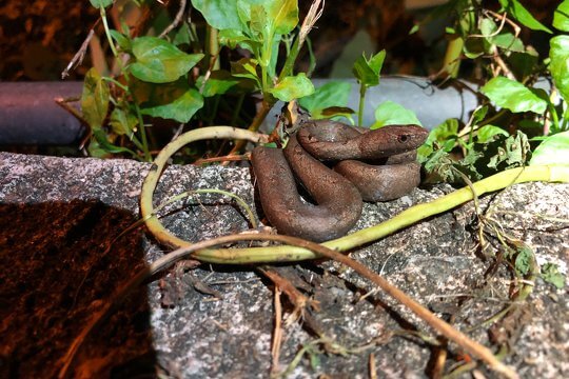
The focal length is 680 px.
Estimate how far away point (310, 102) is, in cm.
61.2
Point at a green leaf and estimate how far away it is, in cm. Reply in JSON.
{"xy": [160, 60], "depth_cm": 55.2}
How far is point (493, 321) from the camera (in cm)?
42.4
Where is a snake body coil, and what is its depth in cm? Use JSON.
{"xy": [335, 185], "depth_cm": 48.0}
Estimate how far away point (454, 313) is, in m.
0.43
